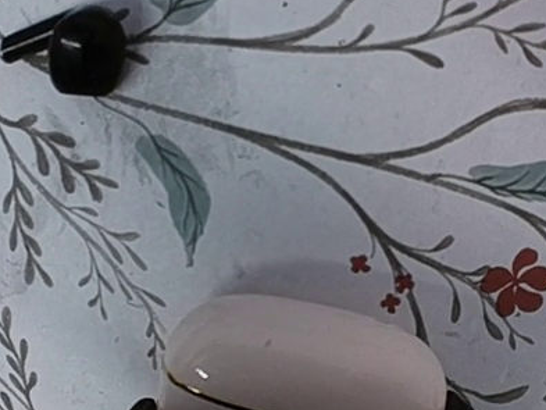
Please determine whether pixel x=377, y=406 is closer to the camera than pixel x=27, y=171. Answer yes or no. yes
how far apart pixel x=27, y=171 and pixel x=67, y=43
In centimeters, please. Round it. 3 cm
Can you estimate how far pixel x=377, y=406 is from pixel x=521, y=289, in centimeters? Round it. 4 cm
how far away is pixel x=486, y=271 from pixel x=542, y=129
In centimeters, please. Round it. 3 cm
